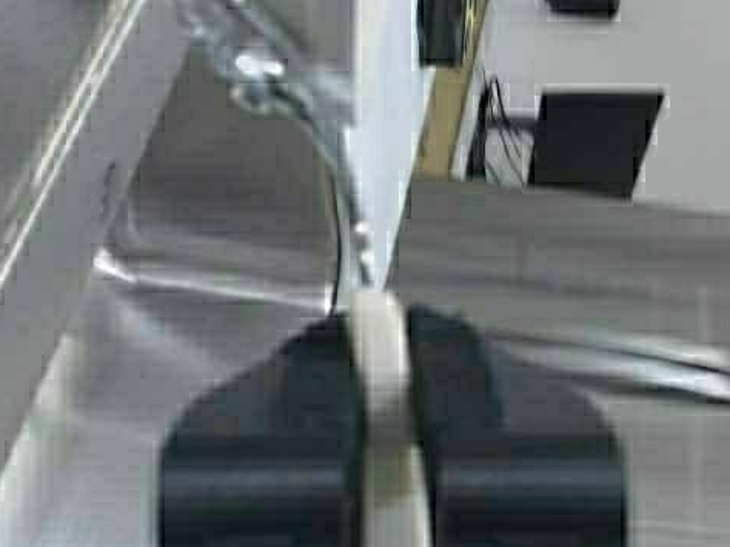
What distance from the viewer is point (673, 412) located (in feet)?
6.873

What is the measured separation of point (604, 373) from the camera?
2147 mm

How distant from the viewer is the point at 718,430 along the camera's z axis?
6.776 ft

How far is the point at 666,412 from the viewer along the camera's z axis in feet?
6.877
